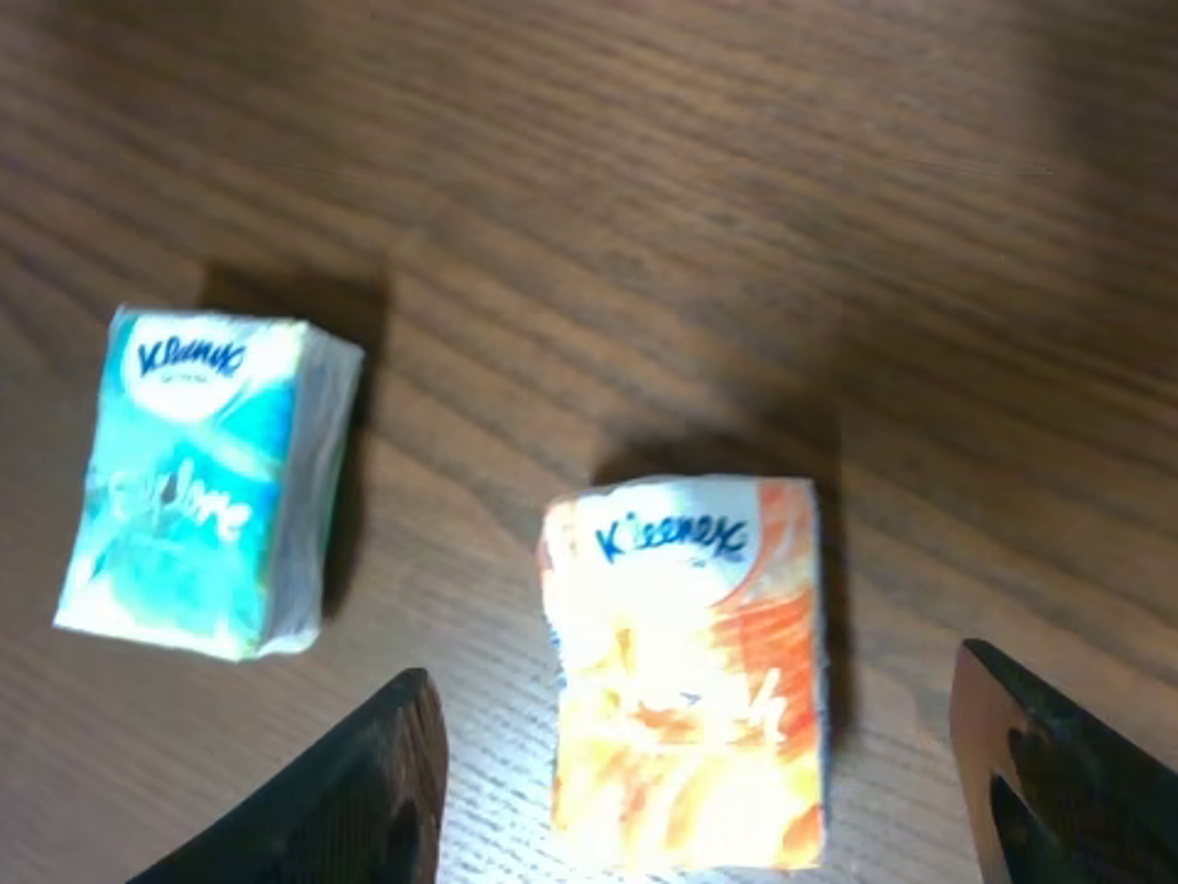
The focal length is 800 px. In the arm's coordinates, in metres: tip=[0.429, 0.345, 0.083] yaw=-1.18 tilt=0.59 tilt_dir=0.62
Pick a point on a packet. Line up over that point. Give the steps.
Packet: at (681, 556)
Where the gripper would land: (721, 667)
Offset right in the image ≈ -0.007 m
Offset up in the image ≈ 0.020 m
Image right, in the arm's axes = (cos(yaw), sin(yaw)) = (cos(-1.18), sin(-1.18)) = (0.381, -0.925)
Image up, in the arm's axes = (-sin(yaw), cos(yaw)) = (0.925, 0.381)
Move = offset right × image right + offset up × image up = -0.007 × (0.381, -0.925) + 0.020 × (0.925, 0.381) = (0.016, 0.014) m
Goal = tip + move = (0.429, 0.345) + (0.016, 0.014) = (0.445, 0.359) m
Length of the move = √(0.016² + 0.014²) = 0.021 m
Lined up before moving (within 0.02 m)? 0.021 ≥ 0.02, so no
